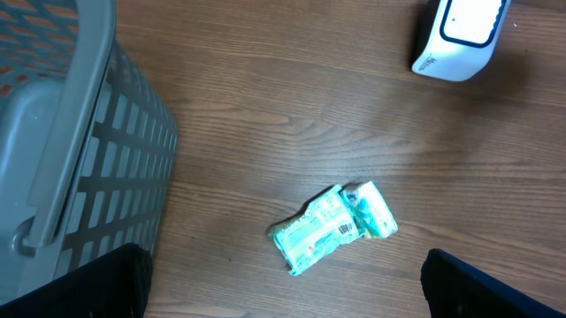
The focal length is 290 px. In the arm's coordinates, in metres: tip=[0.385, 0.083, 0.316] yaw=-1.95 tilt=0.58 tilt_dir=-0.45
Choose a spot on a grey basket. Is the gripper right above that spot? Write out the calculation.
Grey basket: pixel (89, 126)
Where the gripper would land: (272, 209)
Error right in the picture ≈ -0.104 m
Error up in the picture ≈ 0.058 m
Picture right, in the arm's axes = (cos(yaw), sin(yaw)) = (cos(-1.95), sin(-1.95)) = (-0.370, -0.929)
Picture up, in the arm's axes = (-sin(yaw), cos(yaw)) = (0.929, -0.370)
Move = error right * picture right + error up * picture up = -0.104 * (-0.370, -0.929) + 0.058 * (0.929, -0.370) = (0.092, 0.075) m
New position = tip + move = (0.385, 0.083) + (0.092, 0.075) = (0.477, 0.158) m
Distance to move = sqrt(0.092^2 + 0.075^2) = 0.119 m
Lined up (within 0.02 m)? 0.119 >= 0.02, so no
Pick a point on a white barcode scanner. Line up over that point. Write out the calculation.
White barcode scanner: pixel (462, 22)
Where the gripper would land: (272, 209)
Error right in the picture ≈ 0.246 m
Error up in the picture ≈ 0.249 m
Picture right, in the arm's axes = (cos(yaw), sin(yaw)) = (cos(-1.95), sin(-1.95)) = (-0.370, -0.929)
Picture up, in the arm's axes = (-sin(yaw), cos(yaw)) = (0.929, -0.370)
Move = error right * picture right + error up * picture up = 0.246 * (-0.370, -0.929) + 0.249 * (0.929, -0.370) = (0.140, -0.321) m
New position = tip + move = (0.385, 0.083) + (0.140, -0.321) = (0.525, -0.238) m
Distance to move = sqrt(0.140^2 + (-0.321)^2) = 0.350 m
Lined up already (within 0.02 m)? 0.350 >= 0.02, so no
